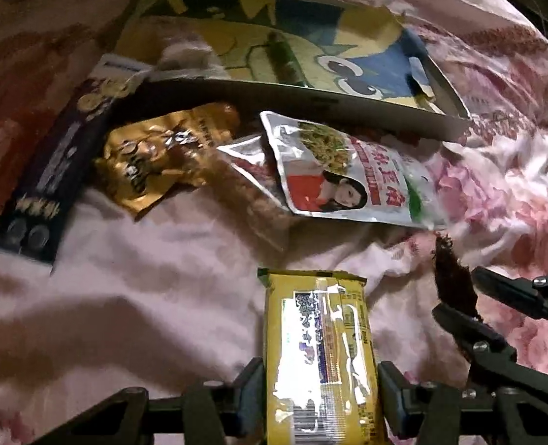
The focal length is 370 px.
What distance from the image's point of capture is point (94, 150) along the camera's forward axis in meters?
0.203

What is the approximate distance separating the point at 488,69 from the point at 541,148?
148 millimetres

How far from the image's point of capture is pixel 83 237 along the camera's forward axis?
0.631ft

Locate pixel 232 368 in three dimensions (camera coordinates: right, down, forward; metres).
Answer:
(-0.020, 0.065, 0.155)

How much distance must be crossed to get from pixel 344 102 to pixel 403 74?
0.181 meters

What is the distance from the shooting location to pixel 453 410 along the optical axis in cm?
7.4

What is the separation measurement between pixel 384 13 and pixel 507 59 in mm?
232

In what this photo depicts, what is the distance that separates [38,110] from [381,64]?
383 millimetres

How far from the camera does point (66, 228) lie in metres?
0.191

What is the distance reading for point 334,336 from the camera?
14.9 centimetres

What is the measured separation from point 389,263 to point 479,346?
0.092 meters

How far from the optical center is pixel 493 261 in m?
0.263

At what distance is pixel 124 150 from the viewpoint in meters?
0.216

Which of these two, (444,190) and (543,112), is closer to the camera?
(444,190)

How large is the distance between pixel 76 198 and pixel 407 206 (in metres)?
0.234

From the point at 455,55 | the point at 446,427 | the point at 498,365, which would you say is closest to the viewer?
the point at 446,427

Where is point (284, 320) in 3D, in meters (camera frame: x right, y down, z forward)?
(0.004, 0.042, 0.155)

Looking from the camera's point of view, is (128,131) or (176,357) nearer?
(176,357)

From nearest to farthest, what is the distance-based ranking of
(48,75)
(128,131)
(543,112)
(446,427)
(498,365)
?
(446,427) < (498,365) < (128,131) < (48,75) < (543,112)

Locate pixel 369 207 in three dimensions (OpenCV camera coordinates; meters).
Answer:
(0.066, -0.011, 0.251)

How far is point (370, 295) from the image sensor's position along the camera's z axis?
0.717ft

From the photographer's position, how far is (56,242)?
6.68 inches
